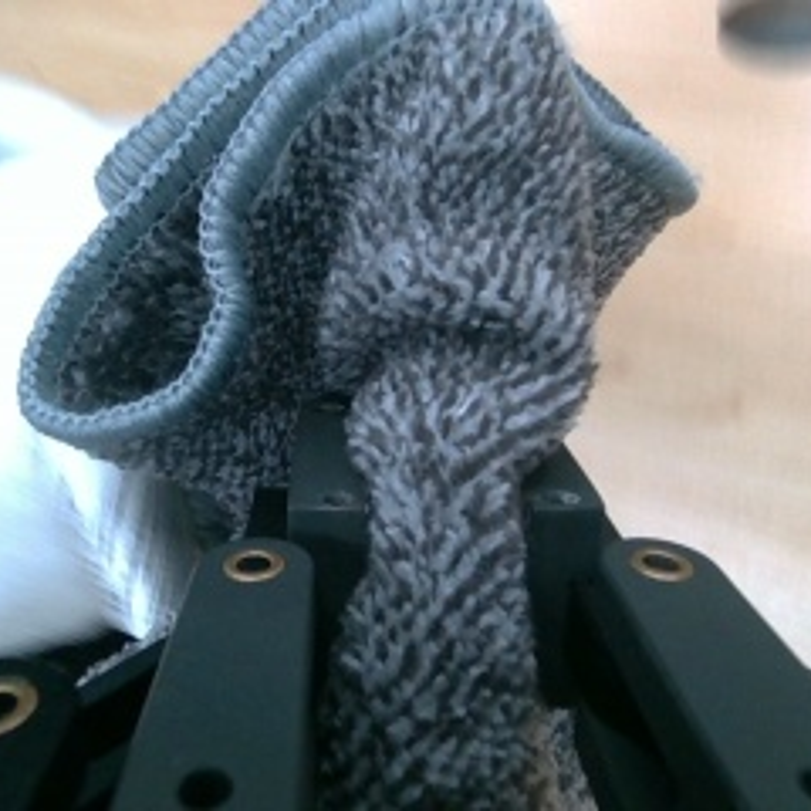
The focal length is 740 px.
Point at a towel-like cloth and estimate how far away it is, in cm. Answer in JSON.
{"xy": [393, 194], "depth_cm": 8.0}
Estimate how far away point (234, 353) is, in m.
0.091
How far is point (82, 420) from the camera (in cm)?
9.1
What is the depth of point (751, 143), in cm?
25.2
